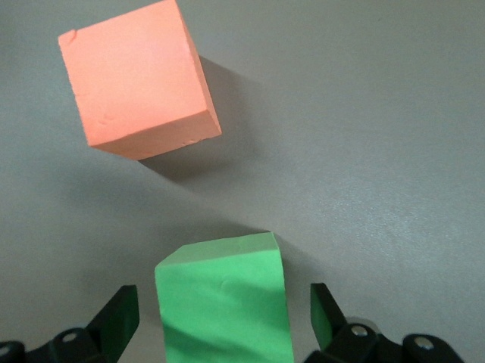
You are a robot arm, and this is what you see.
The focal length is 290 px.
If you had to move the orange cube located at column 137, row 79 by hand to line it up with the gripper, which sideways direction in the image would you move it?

Right

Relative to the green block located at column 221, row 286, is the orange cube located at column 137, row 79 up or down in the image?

Up

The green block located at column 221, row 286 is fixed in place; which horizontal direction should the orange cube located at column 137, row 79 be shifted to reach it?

Right

